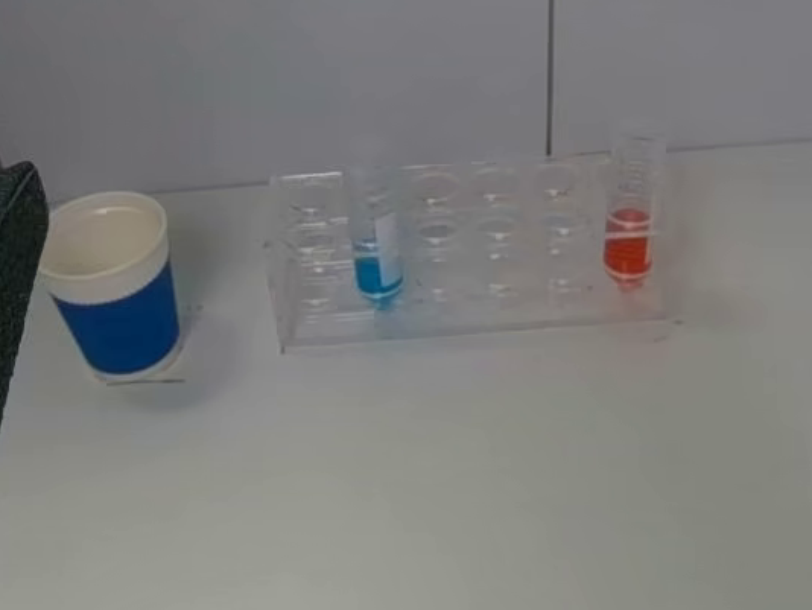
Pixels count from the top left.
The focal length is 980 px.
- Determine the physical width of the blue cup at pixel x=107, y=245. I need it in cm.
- 6.5 cm
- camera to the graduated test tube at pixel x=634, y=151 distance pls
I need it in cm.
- 68.5 cm
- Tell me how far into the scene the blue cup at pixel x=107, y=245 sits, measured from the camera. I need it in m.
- 0.562 m
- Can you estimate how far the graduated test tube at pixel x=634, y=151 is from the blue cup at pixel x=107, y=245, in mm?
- 364 mm
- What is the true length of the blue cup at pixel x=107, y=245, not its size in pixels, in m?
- 0.109 m
